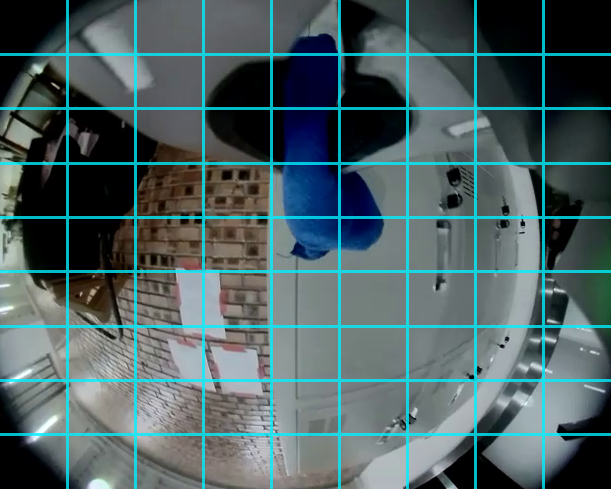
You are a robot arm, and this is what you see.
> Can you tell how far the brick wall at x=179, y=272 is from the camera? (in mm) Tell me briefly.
Close to 511 mm.
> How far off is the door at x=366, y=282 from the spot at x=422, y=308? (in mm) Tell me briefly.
Somewhere around 117 mm.
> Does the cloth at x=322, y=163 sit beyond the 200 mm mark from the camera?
No
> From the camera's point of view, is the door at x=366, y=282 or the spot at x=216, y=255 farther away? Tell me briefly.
The spot at x=216, y=255 is the farther one.
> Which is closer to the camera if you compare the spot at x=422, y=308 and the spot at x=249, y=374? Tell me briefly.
The spot at x=422, y=308 is nearer.
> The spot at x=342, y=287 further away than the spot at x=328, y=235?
Yes
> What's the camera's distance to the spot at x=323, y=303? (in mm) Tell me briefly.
The spot at x=323, y=303 sits about 159 mm away.
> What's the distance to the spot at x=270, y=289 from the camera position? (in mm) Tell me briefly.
Somewhere near 151 mm.
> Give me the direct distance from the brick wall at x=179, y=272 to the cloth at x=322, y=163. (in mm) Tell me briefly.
Straight line: 708 mm.
